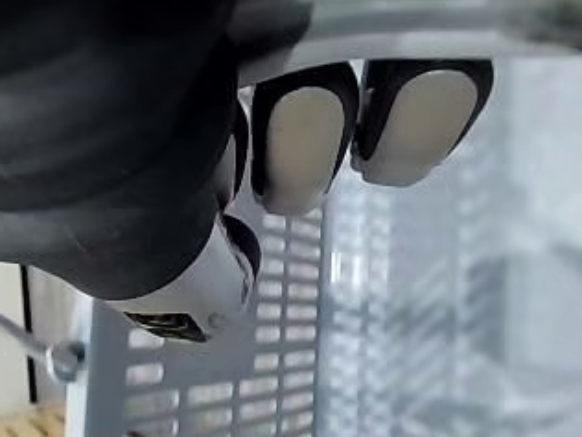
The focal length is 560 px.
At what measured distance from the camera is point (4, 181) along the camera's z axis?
58 mm

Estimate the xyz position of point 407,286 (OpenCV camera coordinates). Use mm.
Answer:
(69, 42, 349)

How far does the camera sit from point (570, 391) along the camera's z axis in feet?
0.989

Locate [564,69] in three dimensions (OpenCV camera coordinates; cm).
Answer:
(13.5, -7.4, 31.7)

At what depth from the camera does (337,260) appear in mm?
375

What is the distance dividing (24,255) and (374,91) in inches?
2.40

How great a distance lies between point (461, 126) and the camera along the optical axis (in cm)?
10.1

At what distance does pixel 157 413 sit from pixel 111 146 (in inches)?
9.23

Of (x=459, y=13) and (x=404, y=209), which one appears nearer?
(x=459, y=13)

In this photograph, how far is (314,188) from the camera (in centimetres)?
11.1

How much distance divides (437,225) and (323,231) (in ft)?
0.238

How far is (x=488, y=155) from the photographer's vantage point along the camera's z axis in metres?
0.328

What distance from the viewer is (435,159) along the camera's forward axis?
0.108 metres

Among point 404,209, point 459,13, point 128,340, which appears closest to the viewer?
point 459,13

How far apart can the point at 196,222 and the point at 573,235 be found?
27.3 centimetres

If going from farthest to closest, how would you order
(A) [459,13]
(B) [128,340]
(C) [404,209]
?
(C) [404,209] → (B) [128,340] → (A) [459,13]

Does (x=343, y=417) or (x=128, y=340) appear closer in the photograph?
(x=128, y=340)

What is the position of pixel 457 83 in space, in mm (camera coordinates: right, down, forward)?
(25, -20, 93)

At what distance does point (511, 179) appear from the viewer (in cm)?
32.4

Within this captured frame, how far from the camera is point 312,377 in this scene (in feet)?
1.208

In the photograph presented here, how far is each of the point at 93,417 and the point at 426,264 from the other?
0.209 meters

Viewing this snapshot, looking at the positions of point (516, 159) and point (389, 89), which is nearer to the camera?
point (389, 89)

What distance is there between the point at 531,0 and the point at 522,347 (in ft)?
0.900
